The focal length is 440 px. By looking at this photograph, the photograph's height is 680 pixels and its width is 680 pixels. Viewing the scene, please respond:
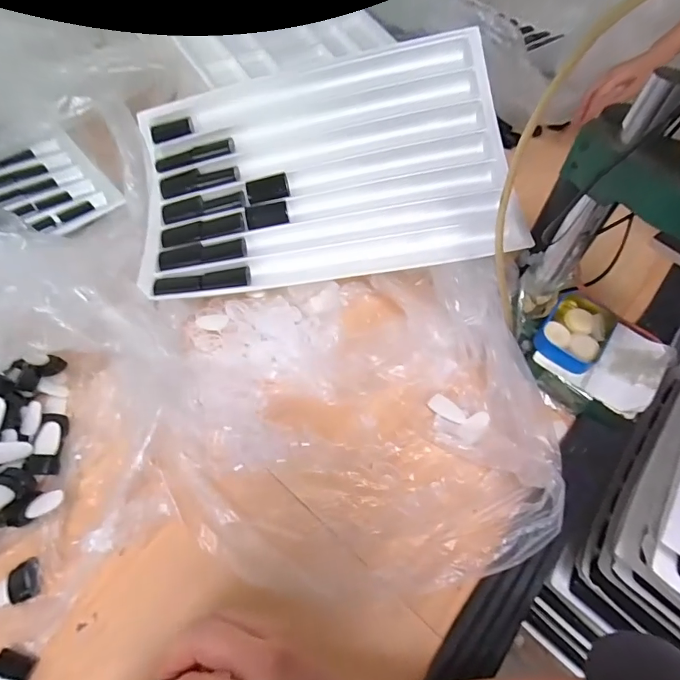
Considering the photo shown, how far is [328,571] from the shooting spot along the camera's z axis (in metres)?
0.408

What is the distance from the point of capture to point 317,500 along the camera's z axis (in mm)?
445

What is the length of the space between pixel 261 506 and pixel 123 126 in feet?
1.923

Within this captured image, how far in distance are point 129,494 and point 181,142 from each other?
0.512m

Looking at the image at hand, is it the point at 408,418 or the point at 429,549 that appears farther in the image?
the point at 408,418

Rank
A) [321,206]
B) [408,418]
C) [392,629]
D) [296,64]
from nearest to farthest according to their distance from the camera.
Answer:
[392,629]
[408,418]
[321,206]
[296,64]

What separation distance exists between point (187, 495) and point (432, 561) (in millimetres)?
235

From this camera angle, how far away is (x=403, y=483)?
456 millimetres

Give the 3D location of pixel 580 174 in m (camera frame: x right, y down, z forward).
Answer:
(0.224, -0.154, 0.413)

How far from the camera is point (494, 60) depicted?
755 millimetres

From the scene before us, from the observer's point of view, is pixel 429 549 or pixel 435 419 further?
pixel 435 419

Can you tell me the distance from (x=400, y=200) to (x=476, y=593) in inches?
18.69

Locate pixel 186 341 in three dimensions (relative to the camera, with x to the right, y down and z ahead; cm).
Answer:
(-18.7, 0.2, 53.9)

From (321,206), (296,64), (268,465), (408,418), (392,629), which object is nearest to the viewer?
(392,629)

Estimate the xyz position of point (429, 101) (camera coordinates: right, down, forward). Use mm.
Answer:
(129, -343, 640)

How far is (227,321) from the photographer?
54.8 centimetres

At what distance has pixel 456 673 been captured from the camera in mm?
363

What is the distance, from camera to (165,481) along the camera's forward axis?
16.35 inches

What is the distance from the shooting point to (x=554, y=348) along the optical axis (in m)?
0.498

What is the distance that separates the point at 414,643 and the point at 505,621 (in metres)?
0.081

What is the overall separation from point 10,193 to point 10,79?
0.279m

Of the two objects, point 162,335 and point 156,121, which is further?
point 156,121

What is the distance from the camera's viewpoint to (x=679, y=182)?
350 mm
